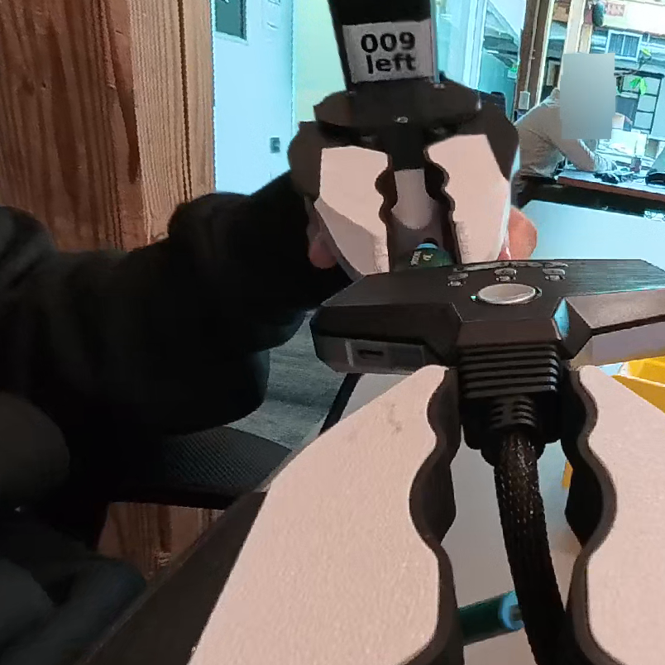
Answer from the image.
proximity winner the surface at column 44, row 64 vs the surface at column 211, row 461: the surface at column 211, row 461
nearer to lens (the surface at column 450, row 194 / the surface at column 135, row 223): the surface at column 450, row 194
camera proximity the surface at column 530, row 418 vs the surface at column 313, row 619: the surface at column 313, row 619
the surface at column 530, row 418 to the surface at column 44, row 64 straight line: 817 millimeters
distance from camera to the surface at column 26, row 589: 292 millimeters
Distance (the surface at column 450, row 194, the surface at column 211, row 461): 284 millimeters
